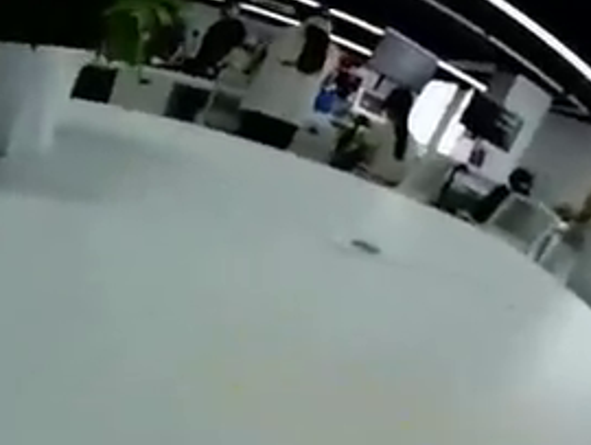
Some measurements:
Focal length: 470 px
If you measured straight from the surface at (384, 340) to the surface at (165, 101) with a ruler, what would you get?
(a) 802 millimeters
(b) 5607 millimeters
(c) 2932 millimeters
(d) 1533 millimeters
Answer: (c) 2932 millimeters
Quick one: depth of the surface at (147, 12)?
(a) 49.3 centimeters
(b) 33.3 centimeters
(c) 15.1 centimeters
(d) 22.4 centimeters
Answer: (a) 49.3 centimeters
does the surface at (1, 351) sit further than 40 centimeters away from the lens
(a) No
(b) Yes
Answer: (a) No
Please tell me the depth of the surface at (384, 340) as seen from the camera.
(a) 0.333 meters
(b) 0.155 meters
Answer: (a) 0.333 meters
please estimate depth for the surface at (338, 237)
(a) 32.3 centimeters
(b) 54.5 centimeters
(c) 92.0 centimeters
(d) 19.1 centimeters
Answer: (b) 54.5 centimeters
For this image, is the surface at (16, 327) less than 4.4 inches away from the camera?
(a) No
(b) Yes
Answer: (a) No
